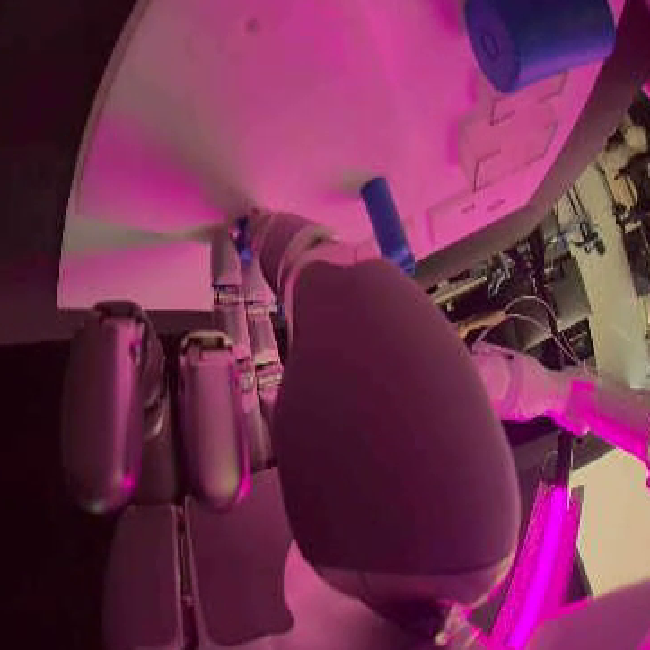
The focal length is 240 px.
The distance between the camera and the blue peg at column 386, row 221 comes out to 119 millimetres.
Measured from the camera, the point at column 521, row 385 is 375 millimetres away.
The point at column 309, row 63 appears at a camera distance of 62 millimetres.
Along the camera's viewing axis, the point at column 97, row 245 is 83 millimetres out.
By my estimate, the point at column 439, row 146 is 122 millimetres from the camera.
